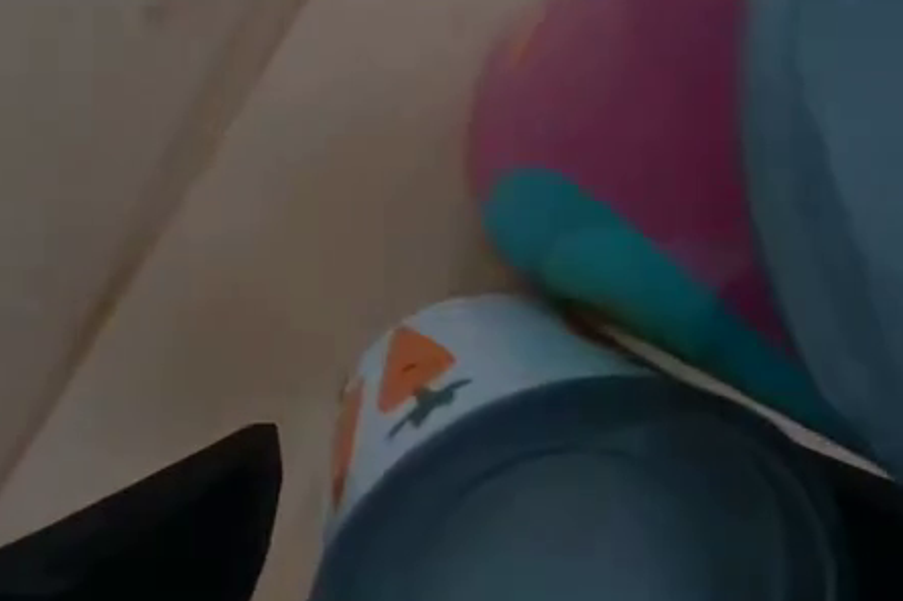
The small can at pixel (571, 555) lies at roughly 3 in from the camera.
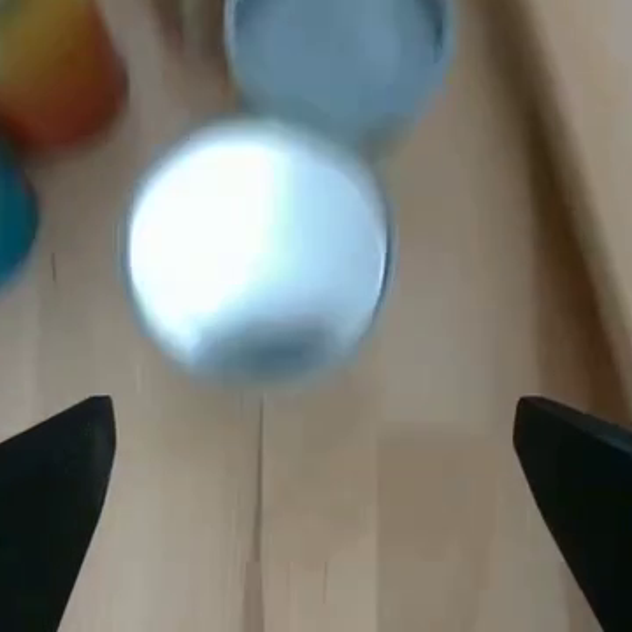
The can at pixel (258, 248) lies at roughly 6 in from the camera.
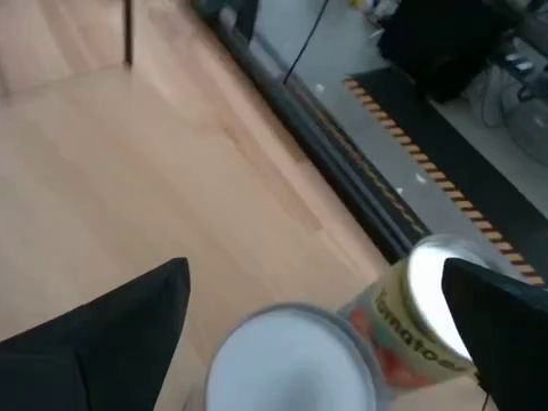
The white-topped can at pixel (288, 360) lies at roughly 5 in from the camera.
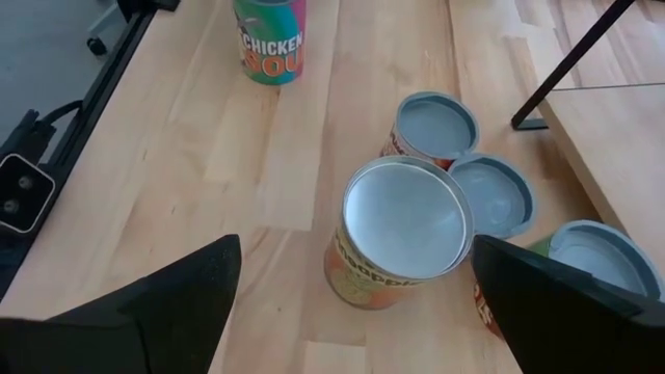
The green-labelled can lies at roughly 11 in from the camera.
